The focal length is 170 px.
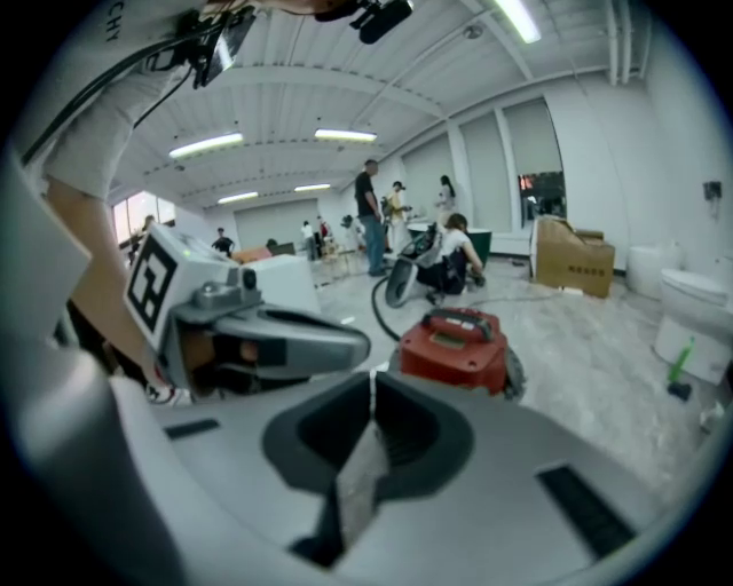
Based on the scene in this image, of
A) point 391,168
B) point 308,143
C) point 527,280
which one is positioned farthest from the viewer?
point 391,168

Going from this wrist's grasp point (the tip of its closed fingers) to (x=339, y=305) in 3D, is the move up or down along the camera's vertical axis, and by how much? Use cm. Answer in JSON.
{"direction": "down", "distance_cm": 11.8}

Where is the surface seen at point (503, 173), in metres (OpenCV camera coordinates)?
(2.196, -1.918, 2.126)

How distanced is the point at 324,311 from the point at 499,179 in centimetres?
339.8

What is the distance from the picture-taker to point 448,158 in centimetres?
283.5

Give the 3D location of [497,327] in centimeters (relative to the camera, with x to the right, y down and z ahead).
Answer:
(27.6, 8.7, 32.3)

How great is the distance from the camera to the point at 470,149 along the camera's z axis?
2.416 metres

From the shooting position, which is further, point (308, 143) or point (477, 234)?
point (308, 143)

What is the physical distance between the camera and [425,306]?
4.606ft

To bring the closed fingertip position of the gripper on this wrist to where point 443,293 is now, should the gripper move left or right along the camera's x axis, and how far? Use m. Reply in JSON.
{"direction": "right", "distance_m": 0.678}

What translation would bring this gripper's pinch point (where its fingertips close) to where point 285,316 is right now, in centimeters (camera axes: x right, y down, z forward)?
(-7.4, -2.6, 4.4)

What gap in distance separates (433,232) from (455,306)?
2.032ft

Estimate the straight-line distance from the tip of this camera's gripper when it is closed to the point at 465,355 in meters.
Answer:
0.223

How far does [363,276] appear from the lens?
271.8 centimetres

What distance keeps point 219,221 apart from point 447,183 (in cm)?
721.0

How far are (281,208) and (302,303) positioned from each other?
6403 millimetres

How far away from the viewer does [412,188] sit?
154.92 inches

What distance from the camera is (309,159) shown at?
391.3cm

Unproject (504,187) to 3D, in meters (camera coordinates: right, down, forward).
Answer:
(2.225, -1.697, 2.206)

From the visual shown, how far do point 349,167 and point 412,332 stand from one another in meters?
6.317

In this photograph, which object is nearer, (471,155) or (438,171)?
(471,155)

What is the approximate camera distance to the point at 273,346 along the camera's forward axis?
8.9 cm

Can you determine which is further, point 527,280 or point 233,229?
point 233,229

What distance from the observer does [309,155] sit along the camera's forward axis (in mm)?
3661

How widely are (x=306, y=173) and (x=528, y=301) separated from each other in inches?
250.00

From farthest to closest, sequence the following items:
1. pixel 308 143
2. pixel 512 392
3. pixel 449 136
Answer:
1. pixel 308 143
2. pixel 449 136
3. pixel 512 392

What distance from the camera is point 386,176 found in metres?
4.435
